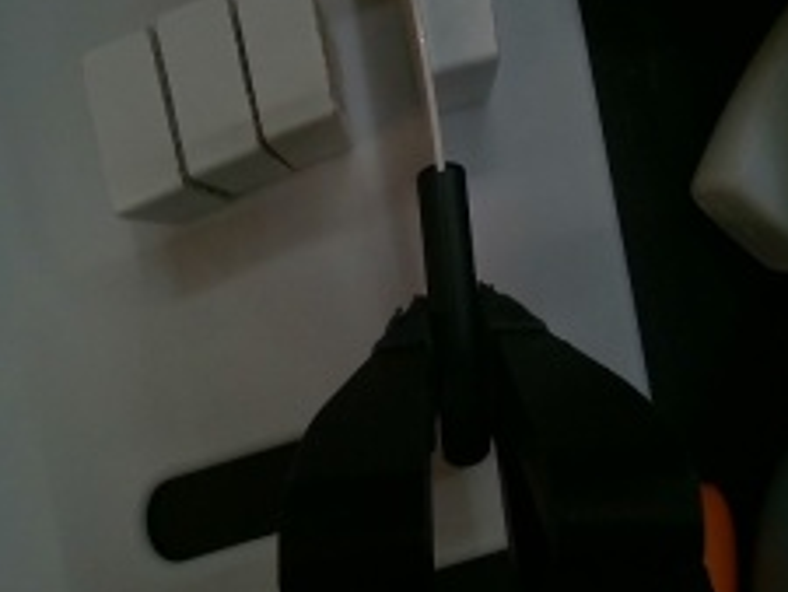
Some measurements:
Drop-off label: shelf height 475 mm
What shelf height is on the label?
The label gives a shelf height of 475 mm.
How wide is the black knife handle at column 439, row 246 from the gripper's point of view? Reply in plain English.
I'd put it at 0.4 in.
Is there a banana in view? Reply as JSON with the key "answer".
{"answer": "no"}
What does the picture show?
A black gripper holds a thin blade by its dark handle above a white board with pale blocks on it.
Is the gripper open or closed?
Closed on an object
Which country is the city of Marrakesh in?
Marrakesh is in Morocco.
